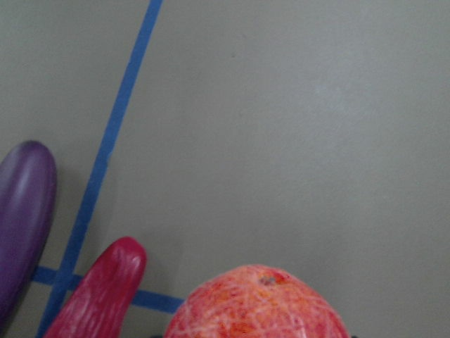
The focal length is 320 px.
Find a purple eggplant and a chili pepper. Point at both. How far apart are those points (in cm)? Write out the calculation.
Purple eggplant: at (27, 168), depth ≈ 19.1 cm
Chili pepper: at (93, 313), depth ≈ 17.6 cm
Offset in the image plane ≈ 9.1 cm
Depth offset = 19.1 - 17.6 = 1.5 cm
Straight-line distance = √(offset in the image plane² + depth offset²) = √(9.1² + 1.5²) = 9.2 cm
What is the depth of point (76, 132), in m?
0.232
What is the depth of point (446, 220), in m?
0.225
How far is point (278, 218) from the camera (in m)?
0.221
